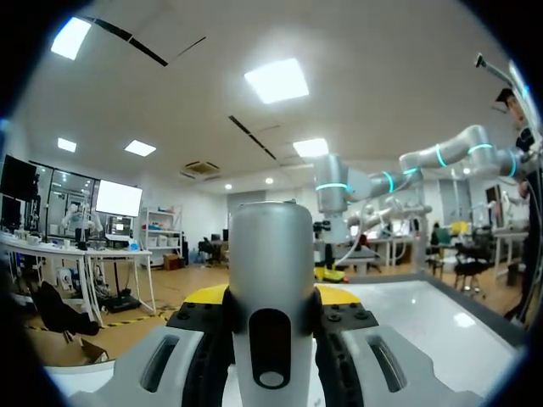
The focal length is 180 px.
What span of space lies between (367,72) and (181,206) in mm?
5231

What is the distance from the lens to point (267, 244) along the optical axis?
0.080 m

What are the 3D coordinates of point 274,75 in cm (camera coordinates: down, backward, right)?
(-141.6, -151.5, -1.4)

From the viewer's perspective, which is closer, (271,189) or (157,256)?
(157,256)

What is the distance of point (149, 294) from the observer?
6.486ft

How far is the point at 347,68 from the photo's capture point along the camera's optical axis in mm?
1392

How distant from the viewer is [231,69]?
147.9 cm

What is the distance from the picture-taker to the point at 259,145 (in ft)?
10.596

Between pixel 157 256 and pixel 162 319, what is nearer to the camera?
pixel 162 319

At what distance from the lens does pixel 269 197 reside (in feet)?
18.284

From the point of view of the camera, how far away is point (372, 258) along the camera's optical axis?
54.85 inches

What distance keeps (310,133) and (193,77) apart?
6.784 feet

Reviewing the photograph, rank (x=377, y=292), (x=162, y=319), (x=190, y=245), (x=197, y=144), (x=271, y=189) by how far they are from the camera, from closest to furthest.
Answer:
(x=377, y=292)
(x=162, y=319)
(x=197, y=144)
(x=190, y=245)
(x=271, y=189)

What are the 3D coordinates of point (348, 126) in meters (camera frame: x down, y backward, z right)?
(-1.354, -2.537, 1.180)

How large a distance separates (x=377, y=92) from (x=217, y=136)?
2621 millimetres

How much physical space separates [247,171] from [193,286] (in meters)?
3.083

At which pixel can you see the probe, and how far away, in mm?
(271, 280), 77 mm

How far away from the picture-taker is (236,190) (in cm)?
569.6
